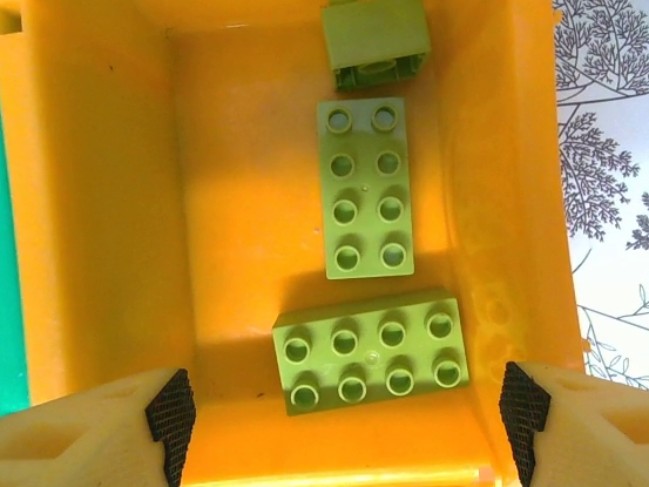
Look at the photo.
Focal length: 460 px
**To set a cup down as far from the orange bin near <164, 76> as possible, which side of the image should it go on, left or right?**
right

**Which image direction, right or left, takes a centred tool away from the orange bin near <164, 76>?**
right

